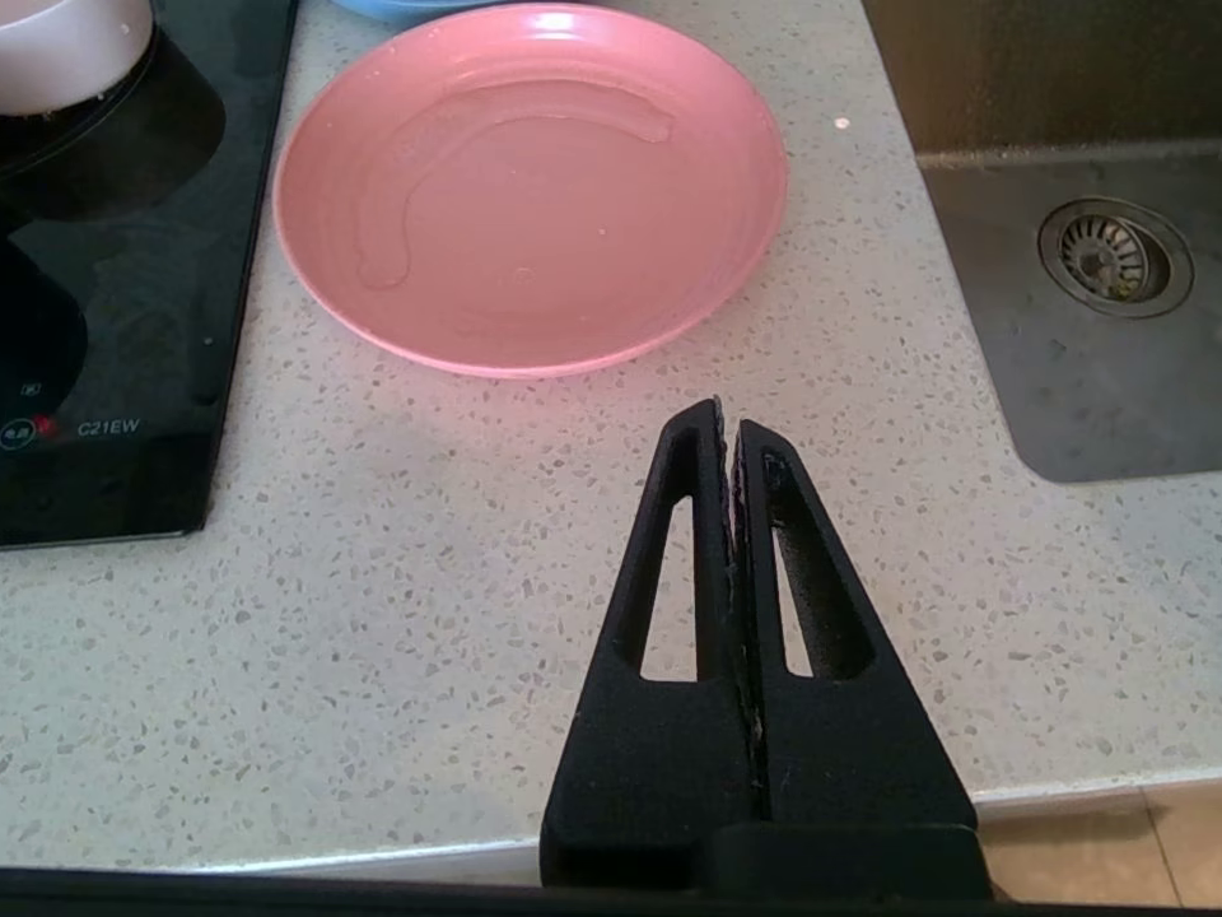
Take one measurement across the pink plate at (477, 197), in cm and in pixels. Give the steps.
True span: about 20.4 cm
Edge pixels: (273, 219), (786, 164)
Span in the image = sqrt((786 - 273)^2 + (219 - 164)^2) = 516 px
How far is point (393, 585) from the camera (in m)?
0.28
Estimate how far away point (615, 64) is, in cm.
38.8
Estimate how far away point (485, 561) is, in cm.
28.4
